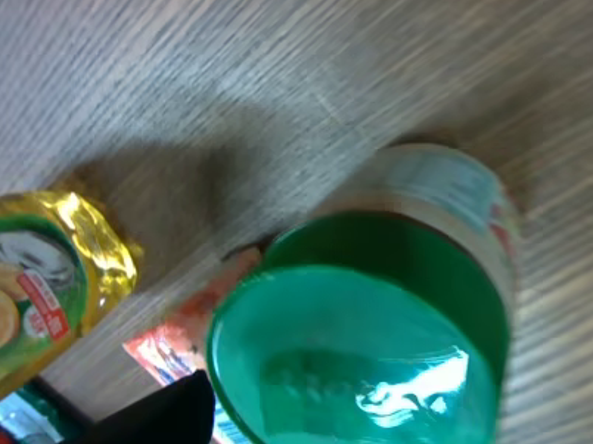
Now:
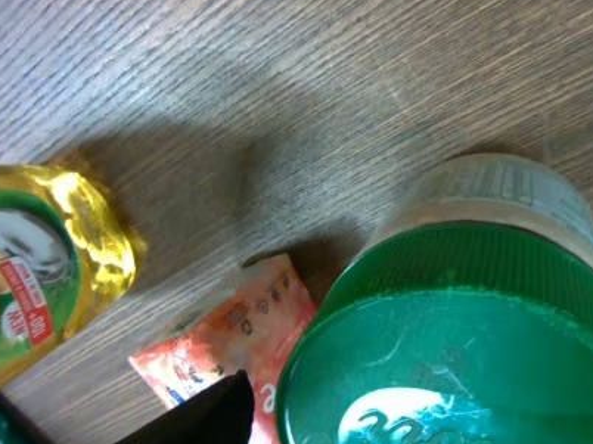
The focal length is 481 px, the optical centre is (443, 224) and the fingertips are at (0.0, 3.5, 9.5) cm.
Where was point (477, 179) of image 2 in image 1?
[381, 171]
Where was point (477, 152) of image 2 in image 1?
[400, 143]
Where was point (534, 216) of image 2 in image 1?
[412, 201]
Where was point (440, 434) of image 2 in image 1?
[331, 379]
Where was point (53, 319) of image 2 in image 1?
[68, 318]
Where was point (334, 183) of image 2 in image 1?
[285, 182]
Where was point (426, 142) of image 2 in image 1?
[356, 139]
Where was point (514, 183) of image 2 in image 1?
[411, 172]
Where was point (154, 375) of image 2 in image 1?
[143, 357]
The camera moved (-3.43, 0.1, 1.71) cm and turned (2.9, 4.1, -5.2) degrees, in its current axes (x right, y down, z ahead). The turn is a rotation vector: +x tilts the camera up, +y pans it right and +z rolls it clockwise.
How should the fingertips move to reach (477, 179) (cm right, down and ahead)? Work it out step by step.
In image 1: (381, 171)
Lens distortion: small
With the camera's turn undone = (381, 171) rotated by (-2.9, -4.1, 5.2) degrees = (350, 188)
Disparity in x = 350 - 477 = -127 px
Pixels from centre = 350 - 443 = -93 px
Depth = (focal length × move right - pixels from centre × move ahead) / disparity = (481 × (-3.43) - (-93) × 1.71) / (-127) = (-1649.83 - (-159.03)) / (-127) = -1490.8 / (-127) = 11.7 cm
Right of the camera = (x - centre x) × depth / focal length = (477 - 443) × 11.7 / 481 = 0.8 cm
Down from the camera = (y - centre y) × depth / focal length = (179 - 224) × 11.7 / 481 = -1.1 cm
Offset = (right, down, depth) - fingertips = (0.8, -1.1, 11.7) - (0.0, 3.5, 9.5) = (0.8, -4.6, 2.2) cm
Between the fingers? no
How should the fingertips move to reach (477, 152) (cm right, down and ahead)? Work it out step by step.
In image 1: (400, 143)
Lens distortion: small
With the camera's turn undone = (400, 143) rotated by (-2.9, -4.1, 5.2) degrees = (372, 162)
Disparity in x = 372 - 477 = -105 px
Pixels from centre = 372 - 443 = -71 px
Depth = (focal length × move right - pixels from centre × move ahead) / disparity = (481 × (-3.43) - (-71) × 1.71) / (-105) = (-1649.83 - (-121.41)) / (-105) = -1528.42 / (-105) = 14.6 cm
Right of the camera = (x - centre x) × depth / focal length = (477 - 443) × 14.6 / 481 = 1.0 cm
Down from the camera = (y - centre y) × depth / focal length = (152 - 224) × 14.6 / 481 = -2.2 cm
Offset = (right, down, depth) - fingertips = (1.0, -2.2, 14.6) - (0.0, 3.5, 9.5) = (1.0, -5.7, 5.1) cm
Between the fingers? no
